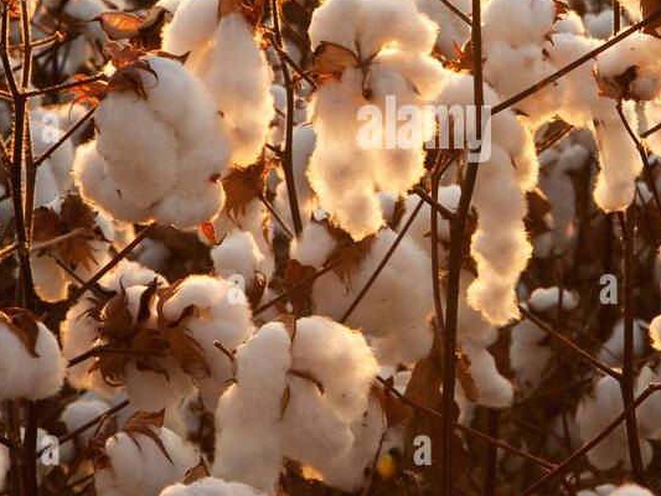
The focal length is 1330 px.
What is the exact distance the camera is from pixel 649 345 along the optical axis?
3720mm

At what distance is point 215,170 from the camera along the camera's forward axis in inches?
77.3

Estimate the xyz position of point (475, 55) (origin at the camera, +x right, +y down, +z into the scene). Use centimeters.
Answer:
(23, -31, 211)

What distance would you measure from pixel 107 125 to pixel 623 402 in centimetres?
154

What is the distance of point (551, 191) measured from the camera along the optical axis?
13.8 feet

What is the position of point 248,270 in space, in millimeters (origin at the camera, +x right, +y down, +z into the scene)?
(-159, 44, 2622)

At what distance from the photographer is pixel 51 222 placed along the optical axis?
2.59 metres

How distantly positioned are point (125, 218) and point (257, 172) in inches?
27.1

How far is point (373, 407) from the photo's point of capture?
7.56 feet

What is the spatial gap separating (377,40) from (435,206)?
0.35m

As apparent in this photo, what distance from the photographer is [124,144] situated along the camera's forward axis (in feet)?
6.15

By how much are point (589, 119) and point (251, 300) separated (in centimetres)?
74

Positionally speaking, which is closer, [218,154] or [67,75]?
[218,154]

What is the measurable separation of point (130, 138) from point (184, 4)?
31cm

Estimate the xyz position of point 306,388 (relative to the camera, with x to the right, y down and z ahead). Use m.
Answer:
(-0.04, 0.22, 2.13)

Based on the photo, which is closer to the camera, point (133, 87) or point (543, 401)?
point (133, 87)

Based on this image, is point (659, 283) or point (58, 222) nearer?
point (58, 222)

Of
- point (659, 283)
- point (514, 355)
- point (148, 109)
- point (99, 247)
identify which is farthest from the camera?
point (659, 283)

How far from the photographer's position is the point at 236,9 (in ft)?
6.69

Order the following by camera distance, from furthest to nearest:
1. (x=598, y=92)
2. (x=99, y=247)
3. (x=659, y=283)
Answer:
1. (x=659, y=283)
2. (x=99, y=247)
3. (x=598, y=92)

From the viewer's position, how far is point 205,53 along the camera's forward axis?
2.07 metres

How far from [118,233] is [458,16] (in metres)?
0.99

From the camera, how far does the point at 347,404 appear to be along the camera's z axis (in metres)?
2.17
